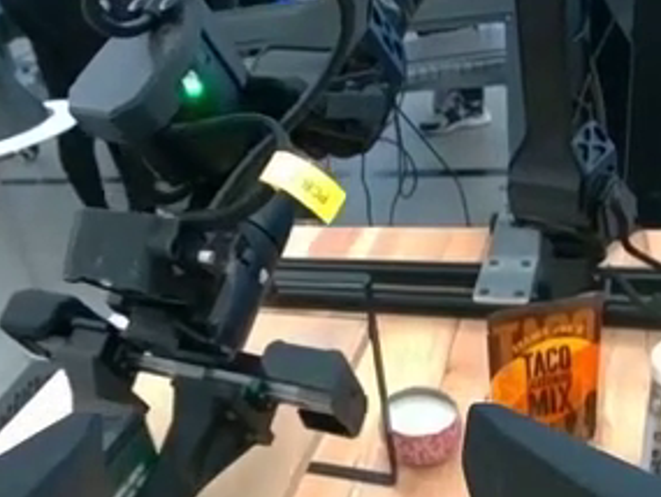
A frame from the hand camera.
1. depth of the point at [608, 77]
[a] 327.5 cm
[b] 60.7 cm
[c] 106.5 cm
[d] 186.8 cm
c
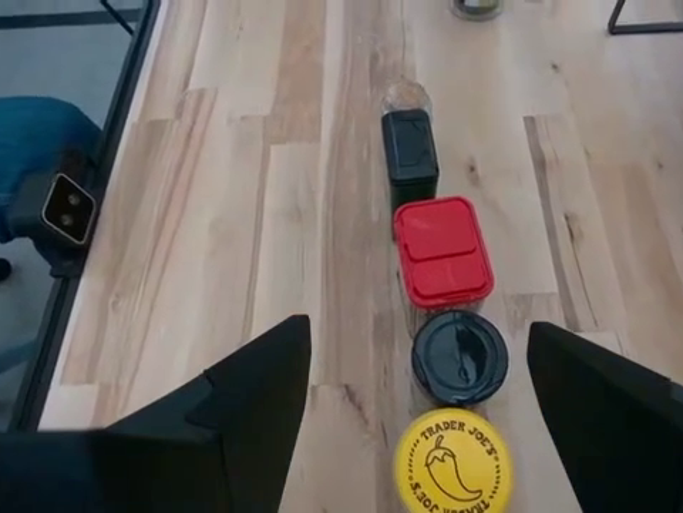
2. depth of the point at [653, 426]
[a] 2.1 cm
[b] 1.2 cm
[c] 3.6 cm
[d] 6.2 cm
d
